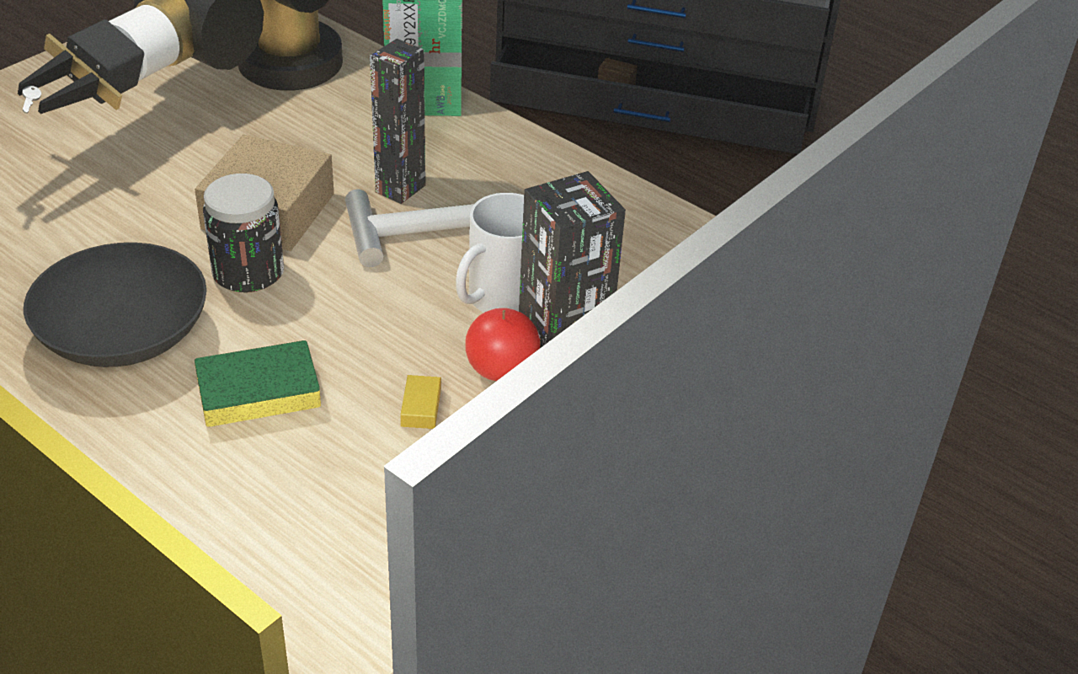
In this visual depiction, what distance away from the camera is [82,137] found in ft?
5.515

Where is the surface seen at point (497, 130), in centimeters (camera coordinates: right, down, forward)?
(-5.2, -25.8, 173.4)

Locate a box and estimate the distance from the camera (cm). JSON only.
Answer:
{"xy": [398, 120], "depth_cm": 153.2}

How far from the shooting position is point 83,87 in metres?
1.518

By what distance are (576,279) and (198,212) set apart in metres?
0.467

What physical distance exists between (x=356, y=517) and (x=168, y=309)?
1.144 ft

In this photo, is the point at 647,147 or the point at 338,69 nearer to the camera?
the point at 338,69

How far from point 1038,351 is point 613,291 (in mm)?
1694

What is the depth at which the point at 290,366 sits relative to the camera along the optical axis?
1.357 metres

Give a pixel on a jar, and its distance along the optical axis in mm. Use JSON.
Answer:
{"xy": [242, 232], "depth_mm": 1420}

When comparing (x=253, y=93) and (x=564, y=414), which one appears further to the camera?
(x=253, y=93)

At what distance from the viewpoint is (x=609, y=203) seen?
131.9cm

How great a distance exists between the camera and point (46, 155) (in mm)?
1650

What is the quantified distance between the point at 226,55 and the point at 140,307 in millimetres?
373

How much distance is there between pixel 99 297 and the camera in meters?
1.449

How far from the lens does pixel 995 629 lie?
7.451ft

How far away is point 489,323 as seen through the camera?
1.358m

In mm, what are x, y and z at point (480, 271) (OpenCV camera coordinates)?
(-61, -68, 1440)

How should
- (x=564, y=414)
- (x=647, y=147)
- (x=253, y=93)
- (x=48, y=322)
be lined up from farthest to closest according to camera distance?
(x=647, y=147)
(x=253, y=93)
(x=48, y=322)
(x=564, y=414)
